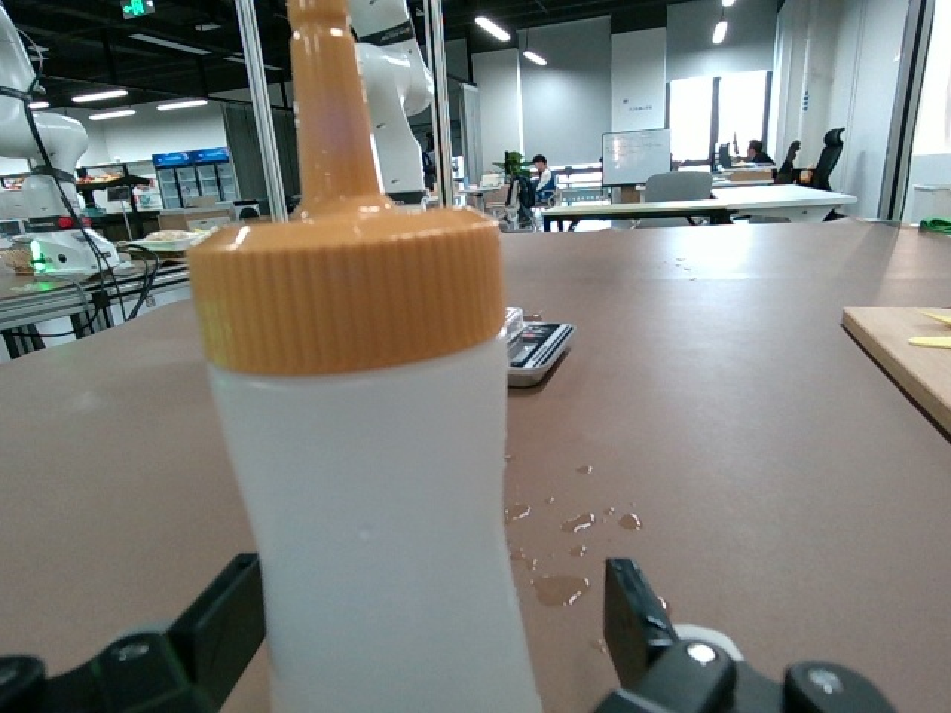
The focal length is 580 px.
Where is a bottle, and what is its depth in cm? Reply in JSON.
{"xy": [351, 318], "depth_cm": 7.7}
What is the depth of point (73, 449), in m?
0.409
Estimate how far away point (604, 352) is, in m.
0.545
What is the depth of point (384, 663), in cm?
9.6
